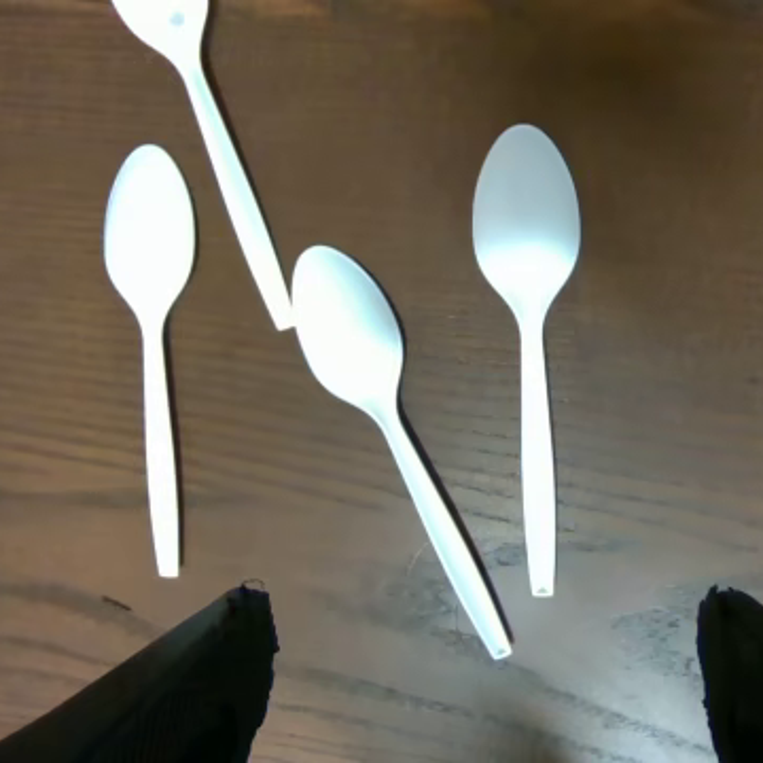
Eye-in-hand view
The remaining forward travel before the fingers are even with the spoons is 16 cm.
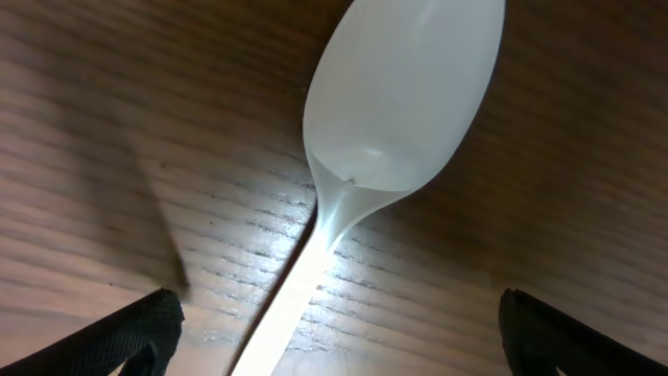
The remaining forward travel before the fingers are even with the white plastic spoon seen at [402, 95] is 1 cm.
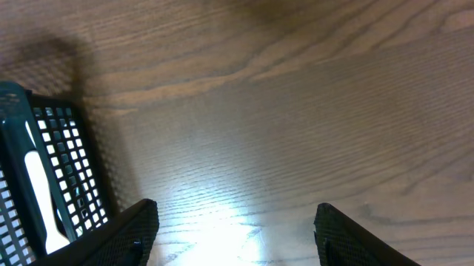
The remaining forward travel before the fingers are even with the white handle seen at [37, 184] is 17 cm.
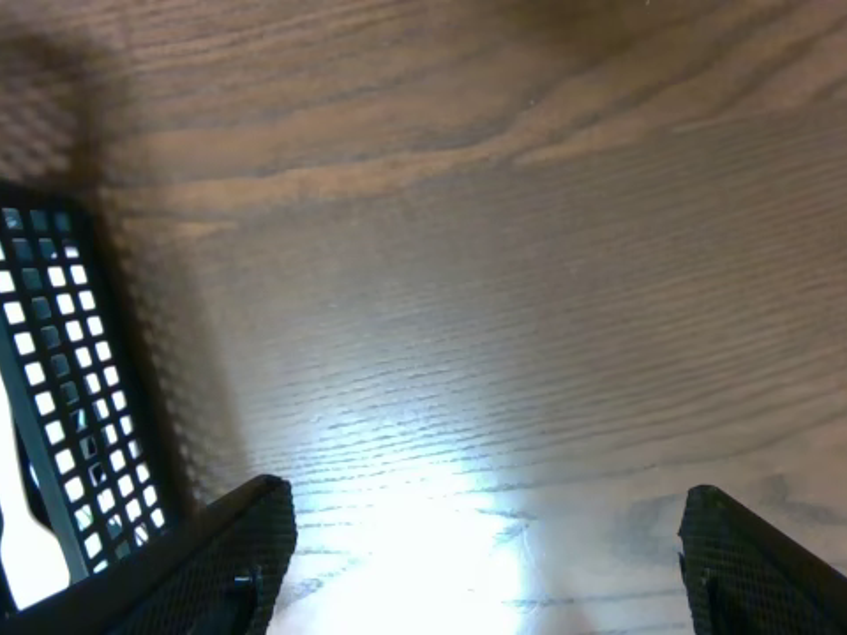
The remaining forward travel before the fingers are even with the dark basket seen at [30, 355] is 12 cm.
